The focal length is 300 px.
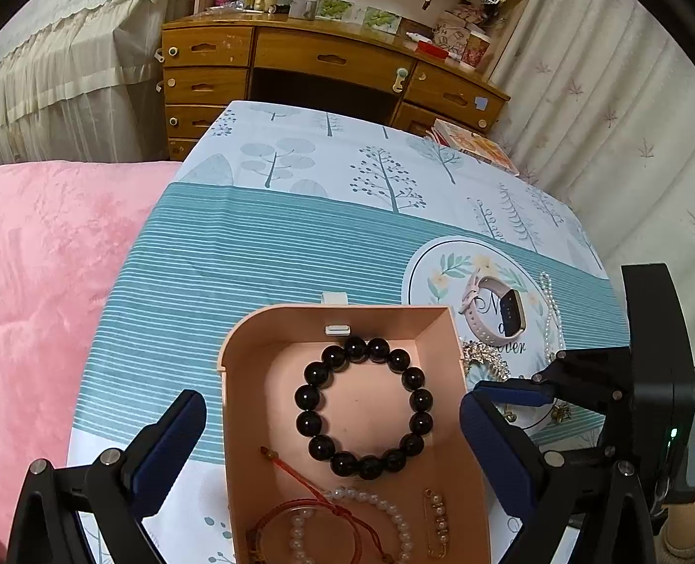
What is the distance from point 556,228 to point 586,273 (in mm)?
90

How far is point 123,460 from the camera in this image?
0.055 m

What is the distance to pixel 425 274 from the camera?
0.848 ft

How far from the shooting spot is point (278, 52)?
0.727m

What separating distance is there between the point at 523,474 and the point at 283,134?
38.1cm

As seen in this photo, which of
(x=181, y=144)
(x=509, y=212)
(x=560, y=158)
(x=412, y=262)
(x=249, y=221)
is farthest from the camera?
(x=181, y=144)

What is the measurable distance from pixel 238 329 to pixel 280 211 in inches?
5.79

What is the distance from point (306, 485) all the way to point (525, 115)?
43.81 inches

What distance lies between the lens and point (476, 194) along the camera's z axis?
1.226 ft

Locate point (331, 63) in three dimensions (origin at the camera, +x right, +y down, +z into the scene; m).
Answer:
(-0.038, -0.691, 0.764)

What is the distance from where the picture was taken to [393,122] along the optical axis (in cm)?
93.3

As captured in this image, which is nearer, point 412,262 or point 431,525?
point 431,525

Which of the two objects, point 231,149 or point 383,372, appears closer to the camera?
point 383,372

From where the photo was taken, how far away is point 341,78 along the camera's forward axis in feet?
2.646

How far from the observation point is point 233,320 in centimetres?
19.0

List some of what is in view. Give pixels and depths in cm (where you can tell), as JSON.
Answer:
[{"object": "gold pin", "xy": [437, 524], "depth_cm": 13.8}, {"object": "red cord bracelet", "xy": [341, 511]}, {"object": "black bead bracelet", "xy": [364, 407]}, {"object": "wooden desk", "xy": [331, 68], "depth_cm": 77.9}, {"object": "pink quilt", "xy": [27, 318]}, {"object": "pink watch", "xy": [493, 313], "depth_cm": 25.7}]

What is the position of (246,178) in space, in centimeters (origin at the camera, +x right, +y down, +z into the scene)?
(-9.7, -10.4, 27.2)

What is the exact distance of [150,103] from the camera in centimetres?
81.4
